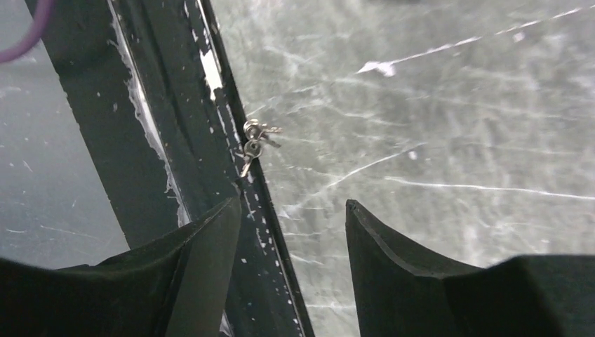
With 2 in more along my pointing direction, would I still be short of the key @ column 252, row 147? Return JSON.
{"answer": true}

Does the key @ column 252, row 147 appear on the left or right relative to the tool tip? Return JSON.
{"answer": "left"}

